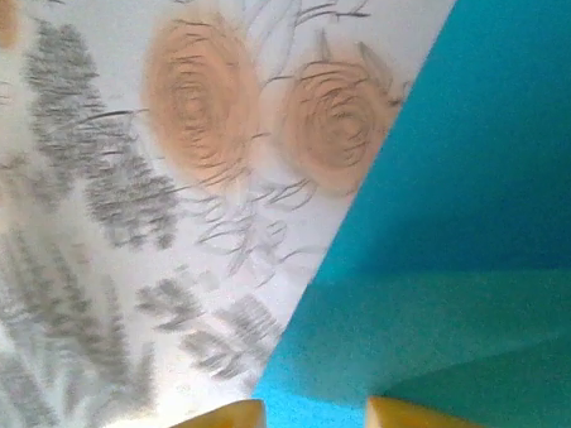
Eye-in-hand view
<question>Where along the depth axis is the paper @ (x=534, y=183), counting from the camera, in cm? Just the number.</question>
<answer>7</answer>
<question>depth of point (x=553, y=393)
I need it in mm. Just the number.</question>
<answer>79</answer>
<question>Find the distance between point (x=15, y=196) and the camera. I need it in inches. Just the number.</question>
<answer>8</answer>
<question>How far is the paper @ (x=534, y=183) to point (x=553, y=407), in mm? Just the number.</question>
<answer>39</answer>
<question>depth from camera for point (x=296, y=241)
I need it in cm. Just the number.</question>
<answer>11</answer>
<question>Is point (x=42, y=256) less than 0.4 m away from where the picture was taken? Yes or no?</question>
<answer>yes</answer>
